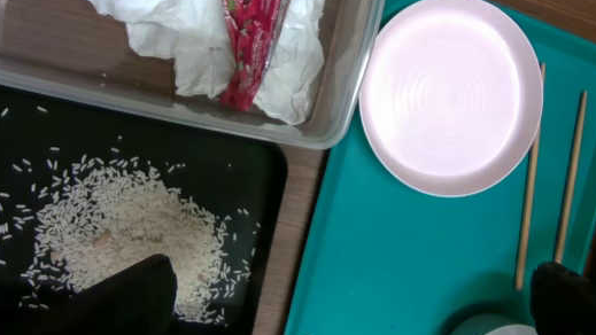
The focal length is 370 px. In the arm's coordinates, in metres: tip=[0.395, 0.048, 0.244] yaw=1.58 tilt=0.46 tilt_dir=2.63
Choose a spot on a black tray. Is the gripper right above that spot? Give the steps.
Black tray: at (79, 127)
Where the gripper would land: (287, 165)
Offset right in the picture ≈ -0.163 m
Offset up in the picture ≈ 0.032 m
Picture right, in the arm's axes = (cos(yaw), sin(yaw)) = (cos(1.58), sin(1.58)) = (-0.009, 1.000)
Picture up, in the arm's axes = (-sin(yaw), cos(yaw)) = (-1.000, -0.009)
Move = offset right · picture right + offset up · picture up = -0.163 · (-0.009, 1.000) + 0.032 · (-1.000, -0.009) = (-0.031, -0.163) m
Target = tip + move = (0.395, 0.048) + (-0.031, -0.163) = (0.364, -0.115) m
Distance to move = √((-0.031)² + (-0.163)²) = 0.166 m
Lined up (within 0.02 m)? 0.166 ≥ 0.02, so no
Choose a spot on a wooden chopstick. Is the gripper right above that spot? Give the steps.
Wooden chopstick: at (585, 95)
Where the gripper would land: (287, 165)
Offset right in the picture ≈ 0.317 m
Offset up in the picture ≈ 0.071 m
Picture right, in the arm's axes = (cos(yaw), sin(yaw)) = (cos(1.58), sin(1.58)) = (-0.009, 1.000)
Picture up, in the arm's axes = (-sin(yaw), cos(yaw)) = (-1.000, -0.009)
Move = offset right · picture right + offset up · picture up = 0.317 · (-0.009, 1.000) + 0.071 · (-1.000, -0.009) = (-0.074, 0.316) m
Target = tip + move = (0.395, 0.048) + (-0.074, 0.316) = (0.321, 0.364) m
Distance to move = √((-0.074)² + 0.316²) = 0.325 m
Lined up (within 0.02 m)? 0.325 ≥ 0.02, so no
